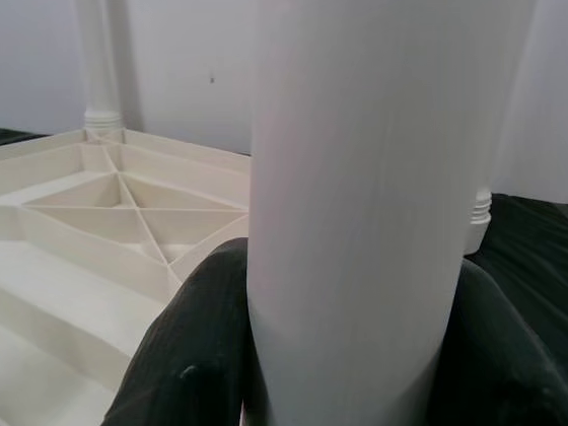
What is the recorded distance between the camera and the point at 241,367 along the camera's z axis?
0.199 feet

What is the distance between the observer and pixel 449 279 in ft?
0.19

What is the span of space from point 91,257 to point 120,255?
0.111ft

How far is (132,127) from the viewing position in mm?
640

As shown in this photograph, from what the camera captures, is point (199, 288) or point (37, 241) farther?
point (37, 241)

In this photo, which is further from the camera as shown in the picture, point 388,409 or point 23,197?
point 23,197

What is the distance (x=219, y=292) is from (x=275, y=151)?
0.078ft

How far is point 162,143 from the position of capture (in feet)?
1.83

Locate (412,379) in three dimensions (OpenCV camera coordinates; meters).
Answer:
(0.019, 0.025, 0.061)

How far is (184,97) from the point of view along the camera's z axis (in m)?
0.61

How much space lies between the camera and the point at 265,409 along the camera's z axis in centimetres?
6.4

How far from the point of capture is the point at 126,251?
11.79 inches

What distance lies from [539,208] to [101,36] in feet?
1.98

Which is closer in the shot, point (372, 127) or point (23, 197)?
point (372, 127)

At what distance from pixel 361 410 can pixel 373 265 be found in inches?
0.90

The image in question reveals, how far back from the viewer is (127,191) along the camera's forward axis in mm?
430

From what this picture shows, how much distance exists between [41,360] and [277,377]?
22.7 cm

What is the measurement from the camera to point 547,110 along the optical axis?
1.646ft

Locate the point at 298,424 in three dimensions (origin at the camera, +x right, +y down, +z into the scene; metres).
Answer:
(0.002, 0.032, 0.062)

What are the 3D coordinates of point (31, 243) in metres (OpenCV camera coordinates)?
(-0.218, 0.027, 0.358)

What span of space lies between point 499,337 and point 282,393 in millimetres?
33
